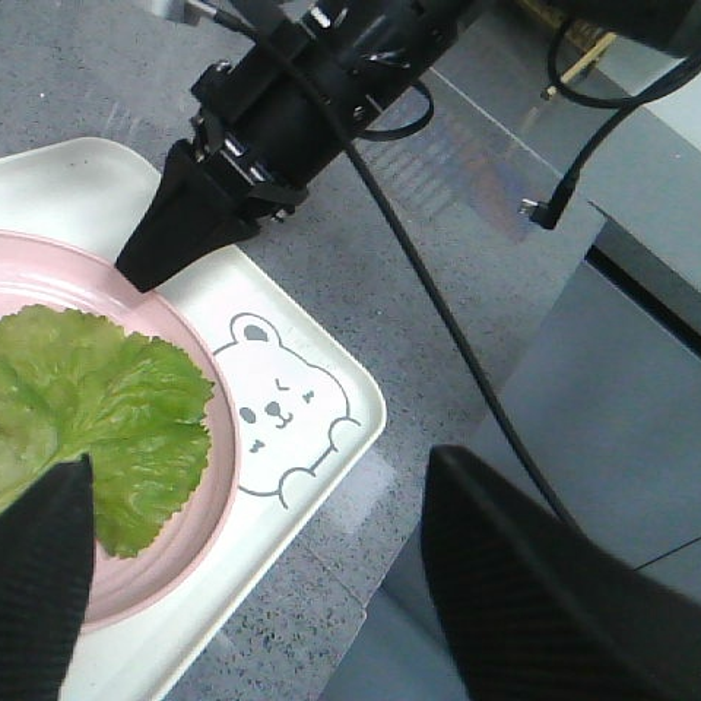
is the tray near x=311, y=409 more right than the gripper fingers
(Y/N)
Y.
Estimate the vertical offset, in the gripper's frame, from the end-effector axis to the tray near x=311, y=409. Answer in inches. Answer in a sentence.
The TCP, moving up or down in the gripper frame to center on the tray near x=311, y=409, needs to go 5.1 in down.
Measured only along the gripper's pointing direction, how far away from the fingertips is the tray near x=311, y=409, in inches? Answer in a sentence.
The along-axis distance from the fingertips to the tray near x=311, y=409 works out to 10.5 in.
